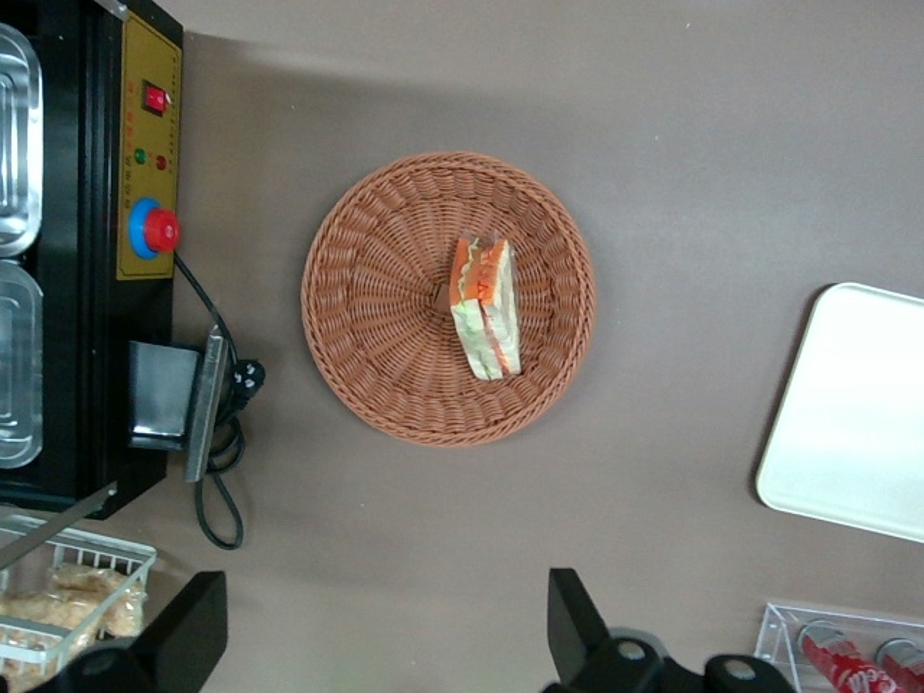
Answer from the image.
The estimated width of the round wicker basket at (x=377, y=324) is 291 mm.
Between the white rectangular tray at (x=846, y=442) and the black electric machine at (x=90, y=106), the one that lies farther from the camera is the white rectangular tray.
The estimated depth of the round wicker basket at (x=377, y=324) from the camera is 603 mm.
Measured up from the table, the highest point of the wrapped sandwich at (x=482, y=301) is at 131 mm.
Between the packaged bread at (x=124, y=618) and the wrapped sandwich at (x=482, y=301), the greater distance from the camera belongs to the packaged bread.
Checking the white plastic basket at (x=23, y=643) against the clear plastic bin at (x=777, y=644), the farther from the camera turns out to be the clear plastic bin.
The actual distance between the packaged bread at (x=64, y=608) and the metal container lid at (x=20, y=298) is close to 343 mm.
